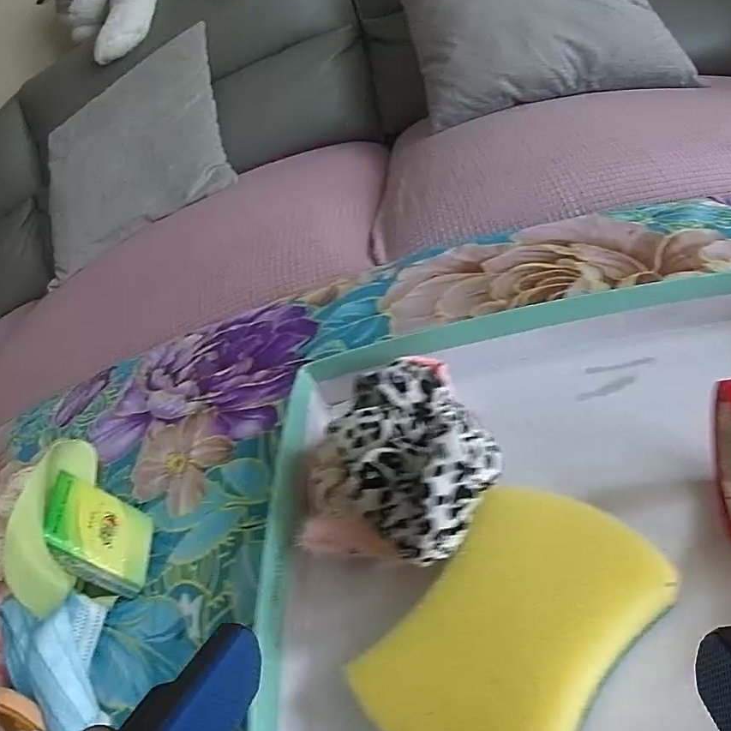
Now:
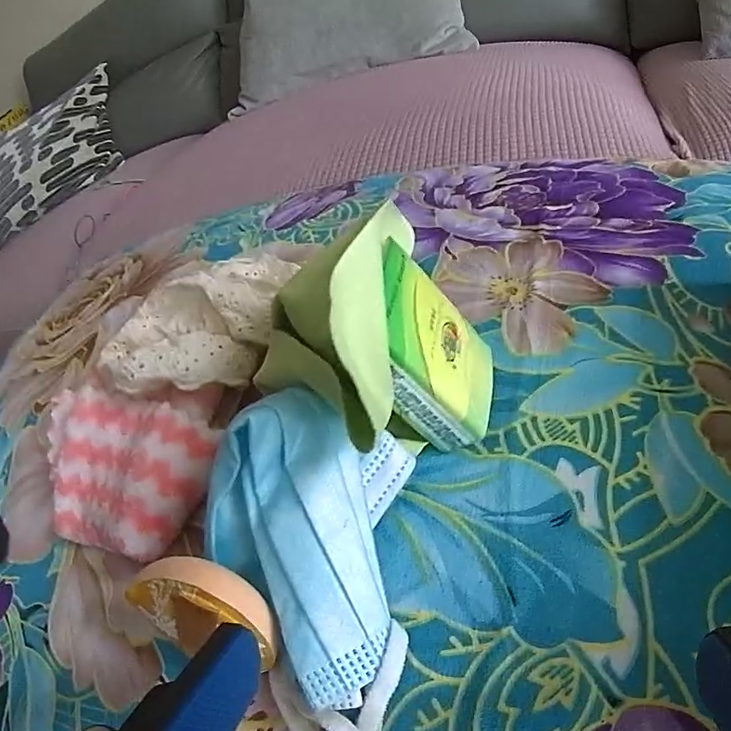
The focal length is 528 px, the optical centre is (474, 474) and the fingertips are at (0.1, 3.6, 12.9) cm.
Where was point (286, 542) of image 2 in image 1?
[36, 674]
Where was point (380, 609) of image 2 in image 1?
[90, 706]
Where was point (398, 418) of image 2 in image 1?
[92, 585]
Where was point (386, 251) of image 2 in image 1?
[53, 486]
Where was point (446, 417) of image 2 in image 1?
[114, 579]
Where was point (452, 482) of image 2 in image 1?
[131, 620]
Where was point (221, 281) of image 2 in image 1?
[4, 501]
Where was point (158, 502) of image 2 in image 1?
out of view
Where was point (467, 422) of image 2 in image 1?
[128, 580]
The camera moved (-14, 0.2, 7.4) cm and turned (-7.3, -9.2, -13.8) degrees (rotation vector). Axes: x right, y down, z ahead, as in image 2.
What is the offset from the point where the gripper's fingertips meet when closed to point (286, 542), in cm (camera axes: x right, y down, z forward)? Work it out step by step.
Match in image 1: (36, 674)
Lens distortion: too large to triangulate
Estimated depth ≈ 13.9 cm
Right of the camera ≈ -5.2 cm
Down from the camera ≈ 1.9 cm
From the fingertips = (right, down, depth) - fingertips = (-5.2, 1.9, 13.9) - (0.1, 3.6, 12.9) = (-5.3, -1.7, 1.0) cm
Between the fingers? no
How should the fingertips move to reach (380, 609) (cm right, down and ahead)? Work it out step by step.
Match in image 1: (90, 706)
Lens distortion: too large to triangulate
Estimated depth ≈ 14.4 cm
Right of the camera ≈ -2.7 cm
Down from the camera ≈ 3.8 cm
From the fingertips = (right, down, depth) - fingertips = (-2.7, 3.8, 14.4) - (0.1, 3.6, 12.9) = (-2.8, 0.2, 1.5) cm
Between the fingers? maybe
